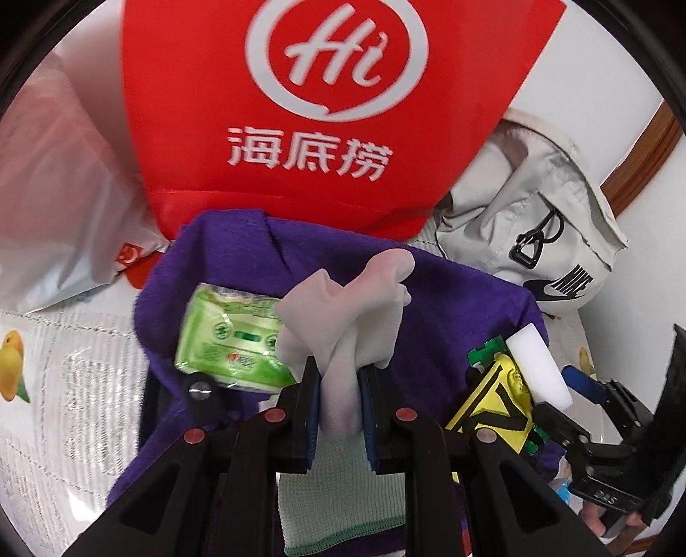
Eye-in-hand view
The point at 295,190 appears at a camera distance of 0.16 m.
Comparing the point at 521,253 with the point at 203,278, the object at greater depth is the point at 521,253.
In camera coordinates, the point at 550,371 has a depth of 0.15 m.
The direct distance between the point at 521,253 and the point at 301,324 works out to 0.21 m.
